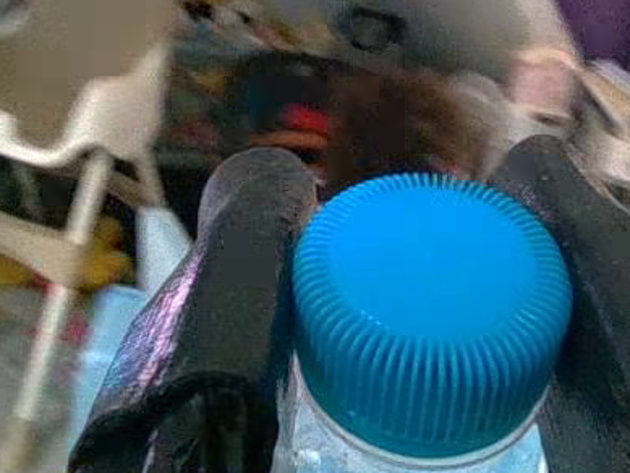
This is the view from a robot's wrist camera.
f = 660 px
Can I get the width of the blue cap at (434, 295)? 27 mm
